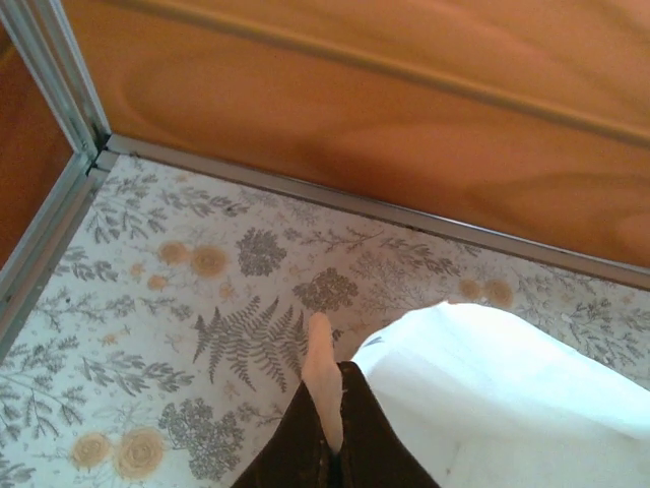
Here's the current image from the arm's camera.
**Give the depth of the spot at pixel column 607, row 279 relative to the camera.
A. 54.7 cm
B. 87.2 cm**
A. 54.7 cm

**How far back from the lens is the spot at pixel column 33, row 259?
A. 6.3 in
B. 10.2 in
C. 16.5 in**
C. 16.5 in

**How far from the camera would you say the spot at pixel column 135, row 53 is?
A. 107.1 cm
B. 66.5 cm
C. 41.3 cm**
C. 41.3 cm

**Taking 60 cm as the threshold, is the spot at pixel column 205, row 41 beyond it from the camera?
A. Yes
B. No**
B. No

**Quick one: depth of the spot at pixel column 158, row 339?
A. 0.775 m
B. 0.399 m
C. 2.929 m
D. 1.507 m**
B. 0.399 m

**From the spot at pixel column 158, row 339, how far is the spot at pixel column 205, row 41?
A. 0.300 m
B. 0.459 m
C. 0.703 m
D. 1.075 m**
A. 0.300 m

